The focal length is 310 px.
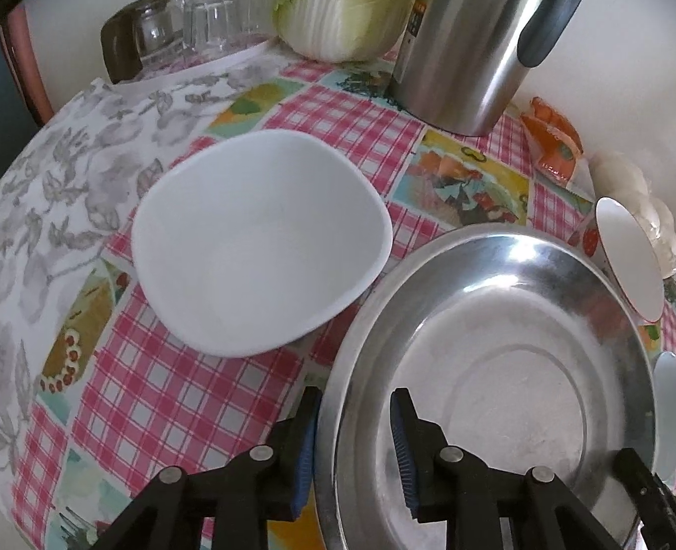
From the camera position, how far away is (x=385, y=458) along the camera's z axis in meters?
0.117

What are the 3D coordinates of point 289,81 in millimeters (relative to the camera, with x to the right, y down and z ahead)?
(-54, -208, 278)

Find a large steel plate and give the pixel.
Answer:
(499, 372)

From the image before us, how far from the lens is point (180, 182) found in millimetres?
137

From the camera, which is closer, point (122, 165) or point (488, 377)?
point (488, 377)

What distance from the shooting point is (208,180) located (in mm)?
150

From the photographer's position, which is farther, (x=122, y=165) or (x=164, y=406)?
(x=122, y=165)

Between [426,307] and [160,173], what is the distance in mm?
223

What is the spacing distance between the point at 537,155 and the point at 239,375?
13.33 inches

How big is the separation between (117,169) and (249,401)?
231 mm

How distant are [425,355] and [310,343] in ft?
0.210

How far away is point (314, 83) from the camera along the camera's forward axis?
0.279 m

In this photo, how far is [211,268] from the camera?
16.7 cm

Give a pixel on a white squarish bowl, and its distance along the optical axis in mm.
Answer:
(260, 242), 181 mm

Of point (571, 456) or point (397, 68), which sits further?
point (397, 68)

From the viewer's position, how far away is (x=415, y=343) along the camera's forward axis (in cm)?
14.2

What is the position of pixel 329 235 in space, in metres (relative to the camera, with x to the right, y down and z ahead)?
(-0.004, -0.021, 0.159)

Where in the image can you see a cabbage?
[344, 9]

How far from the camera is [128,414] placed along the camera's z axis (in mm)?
136

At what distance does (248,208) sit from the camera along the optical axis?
18.0cm
